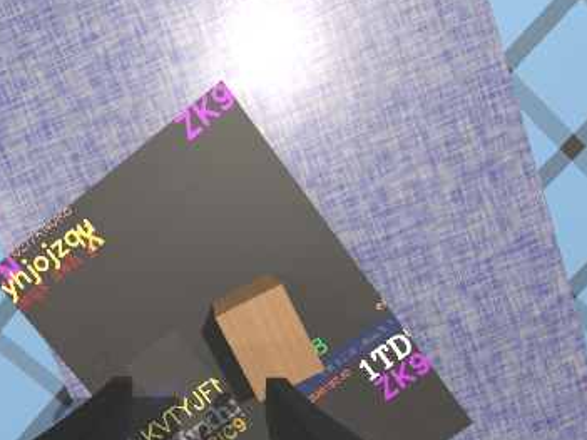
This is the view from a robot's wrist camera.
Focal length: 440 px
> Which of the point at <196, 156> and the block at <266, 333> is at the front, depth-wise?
The block at <266, 333>
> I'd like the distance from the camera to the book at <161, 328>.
21.1 cm
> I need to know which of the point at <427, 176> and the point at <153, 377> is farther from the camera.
The point at <427, 176>
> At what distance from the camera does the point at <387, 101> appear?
24.7 cm
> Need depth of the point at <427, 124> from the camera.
25.2 cm
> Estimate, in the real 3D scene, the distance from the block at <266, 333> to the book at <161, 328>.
6.1 cm
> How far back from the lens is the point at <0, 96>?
20.5 cm
